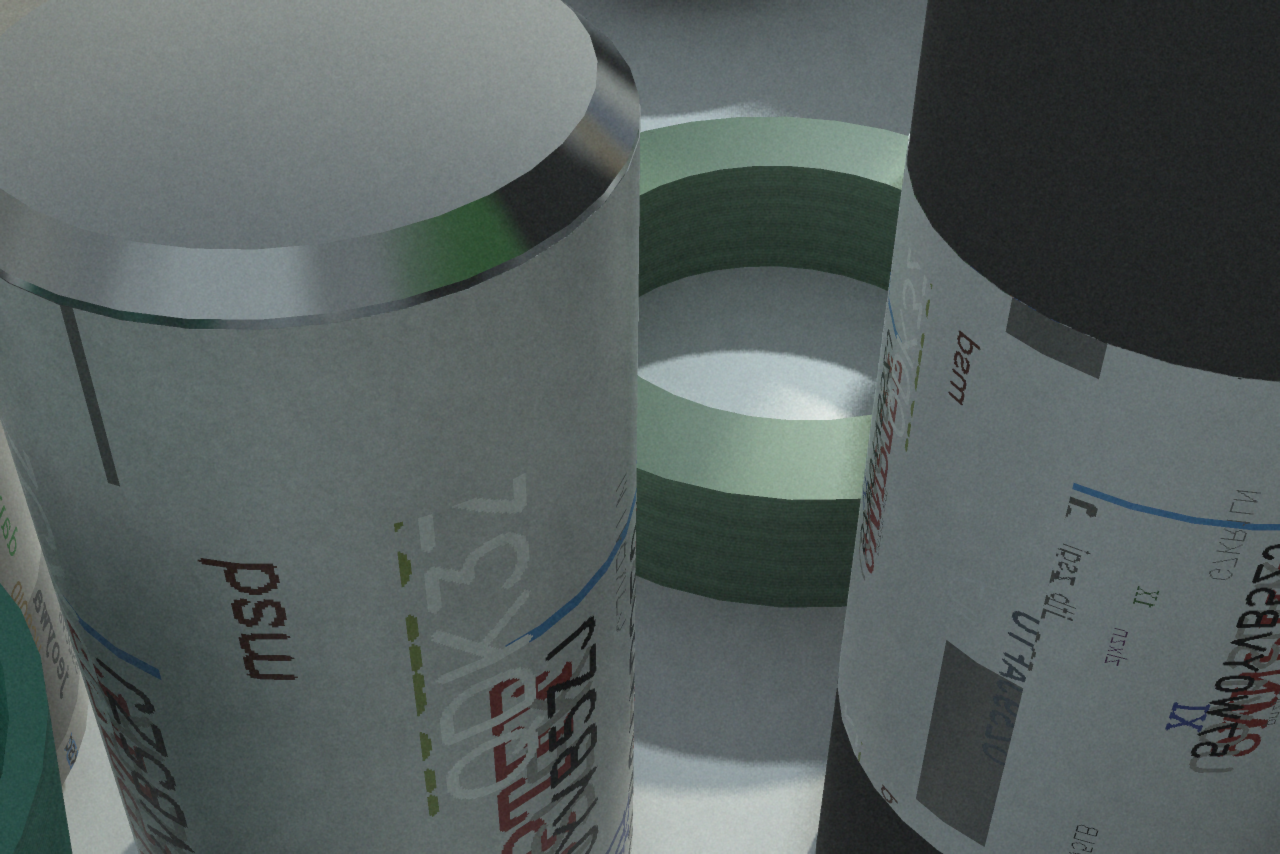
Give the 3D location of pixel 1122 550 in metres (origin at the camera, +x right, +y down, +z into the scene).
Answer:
(0.043, 0.011, 0.149)

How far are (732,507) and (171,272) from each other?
0.448ft

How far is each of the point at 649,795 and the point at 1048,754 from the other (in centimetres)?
8.6

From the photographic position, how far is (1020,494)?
0.15 meters

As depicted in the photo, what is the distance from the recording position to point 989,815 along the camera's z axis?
0.18m

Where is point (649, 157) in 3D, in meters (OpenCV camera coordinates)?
(0.002, -0.053, 0.328)

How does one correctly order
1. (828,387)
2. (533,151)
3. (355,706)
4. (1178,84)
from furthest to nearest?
(828,387), (355,706), (533,151), (1178,84)

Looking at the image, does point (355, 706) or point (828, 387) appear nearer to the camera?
point (355, 706)

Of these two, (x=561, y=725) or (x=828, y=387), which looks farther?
(x=828, y=387)

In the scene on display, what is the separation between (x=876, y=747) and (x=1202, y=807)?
0.04m

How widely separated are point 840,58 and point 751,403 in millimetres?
133

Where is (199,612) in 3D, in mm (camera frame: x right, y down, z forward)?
(-41, 17, 157)

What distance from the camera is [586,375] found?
0.16 m

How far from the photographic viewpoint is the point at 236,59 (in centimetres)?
15.7

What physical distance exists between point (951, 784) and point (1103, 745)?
0.02m

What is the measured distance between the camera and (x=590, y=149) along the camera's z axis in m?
0.15

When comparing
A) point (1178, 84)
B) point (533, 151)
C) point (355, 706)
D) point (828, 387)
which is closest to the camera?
point (1178, 84)

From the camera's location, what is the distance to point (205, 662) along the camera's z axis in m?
0.16

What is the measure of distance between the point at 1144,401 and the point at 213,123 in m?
0.08

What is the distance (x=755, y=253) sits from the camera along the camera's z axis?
0.34 metres

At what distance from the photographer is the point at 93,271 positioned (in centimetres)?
13.5

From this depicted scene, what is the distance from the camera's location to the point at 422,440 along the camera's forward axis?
146 millimetres
